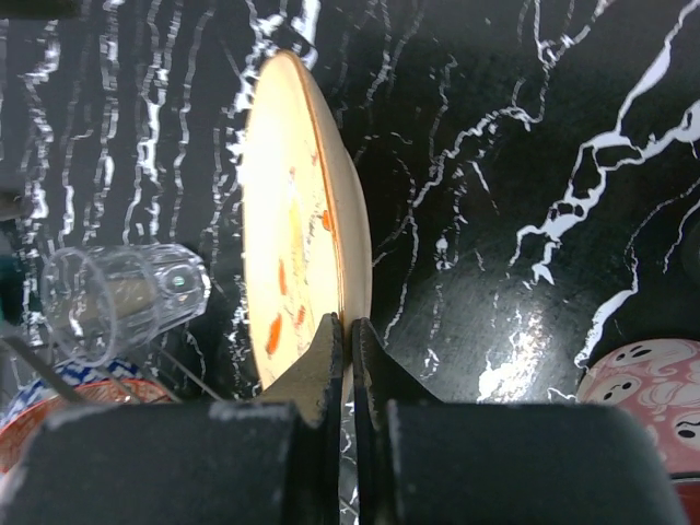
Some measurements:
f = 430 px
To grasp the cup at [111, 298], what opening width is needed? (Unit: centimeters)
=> 7.4 centimetres
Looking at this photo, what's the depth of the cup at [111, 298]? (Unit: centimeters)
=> 27.1 centimetres
